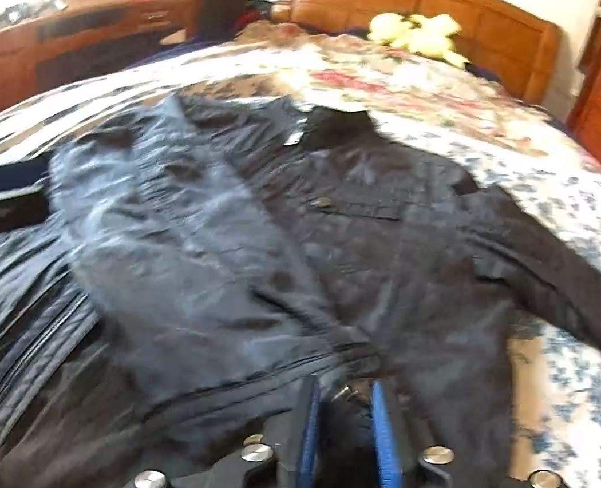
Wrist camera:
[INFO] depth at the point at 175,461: 12 centimetres
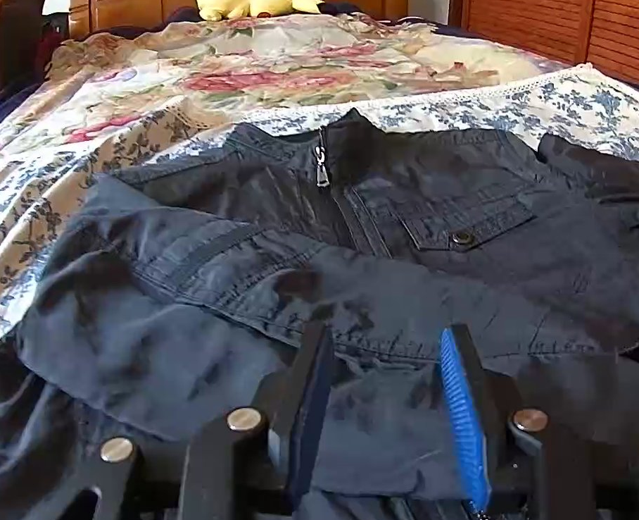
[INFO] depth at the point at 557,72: 66 centimetres
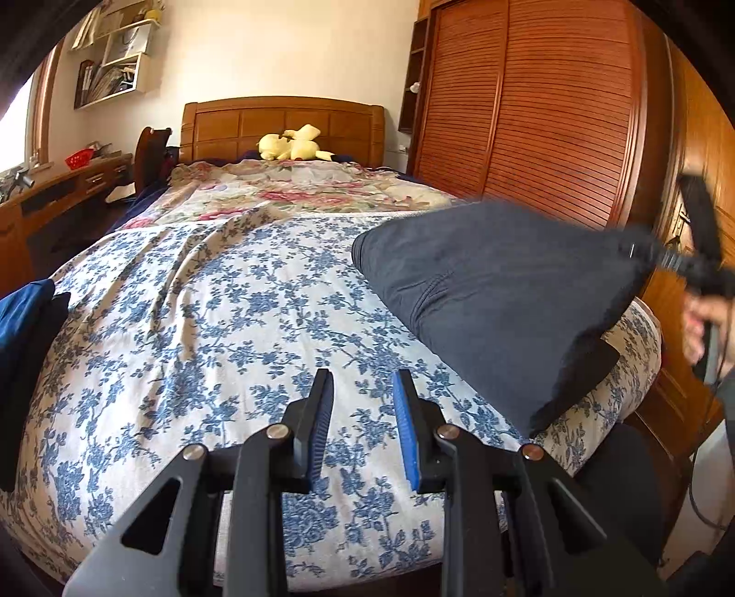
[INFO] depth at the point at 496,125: 100 centimetres
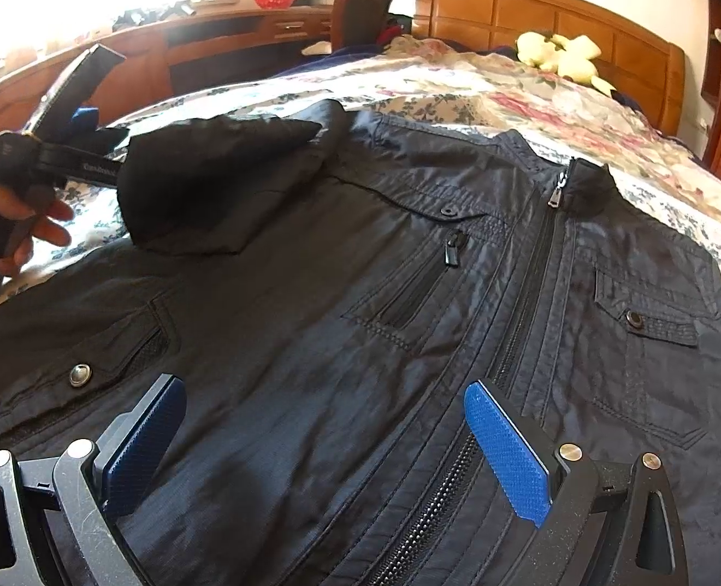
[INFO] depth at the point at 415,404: 13 centimetres
